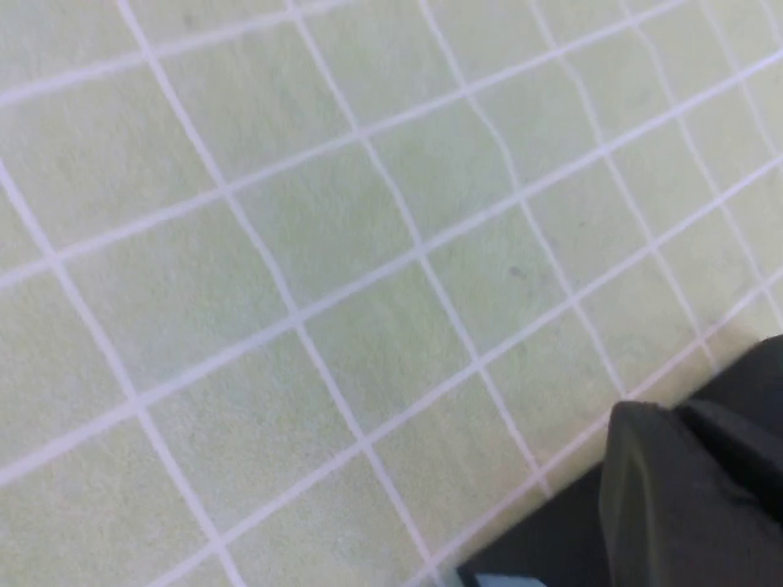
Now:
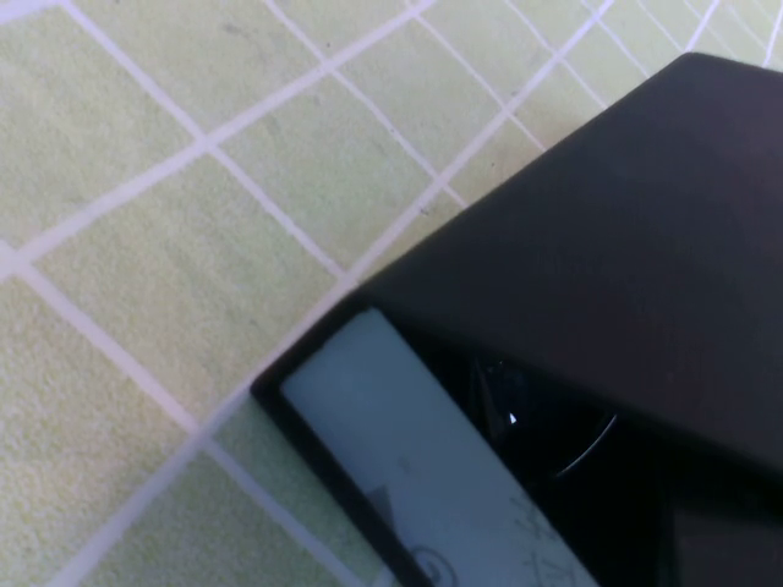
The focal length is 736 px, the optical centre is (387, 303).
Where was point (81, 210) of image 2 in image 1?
[403, 409]
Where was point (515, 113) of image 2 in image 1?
[707, 339]
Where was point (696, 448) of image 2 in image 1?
on the gripper
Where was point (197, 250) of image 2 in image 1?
[458, 441]
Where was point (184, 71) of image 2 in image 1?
[478, 308]
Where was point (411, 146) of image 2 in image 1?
[615, 368]
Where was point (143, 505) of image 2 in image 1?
out of view
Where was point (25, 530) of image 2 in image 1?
out of view
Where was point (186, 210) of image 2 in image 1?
[457, 412]
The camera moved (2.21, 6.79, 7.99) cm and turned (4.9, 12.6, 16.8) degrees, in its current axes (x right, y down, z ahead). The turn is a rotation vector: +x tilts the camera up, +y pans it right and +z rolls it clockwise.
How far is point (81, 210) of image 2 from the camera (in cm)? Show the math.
In image 1: (403, 409)
Lens distortion: small
Corrected for the turn = (403, 409) rotated by (-4.9, -12.6, -16.8) degrees = (281, 490)
Parallax in y = 490 - 210 = 280 px
Pixels from centre = 490 - 303 = 187 px
Depth = (focal length * move down - pixels from centre * move ahead) / parallax = (736 * 6.79 - 187 * 7.99) / 280 = (4997.44 - 1494.13) / 280 = 3503.31 / 280 = 12.5 cm
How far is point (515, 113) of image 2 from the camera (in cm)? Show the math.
In image 1: (707, 339)
Lens distortion: small
Corrected for the turn = (707, 339) rotated by (-4.9, -12.6, -16.8) degrees = (537, 332)
Parallax in y = 332 - 113 = 219 px
Pixels from centre = 332 - 303 = 29 px
Depth = (focal length * move down - pixels from centre * move ahead) / parallax = (736 * 6.79 - 29 * 7.99) / 219 = (4997.44 - 231.71) / 219 = 4765.73 / 219 = 21.8 cm
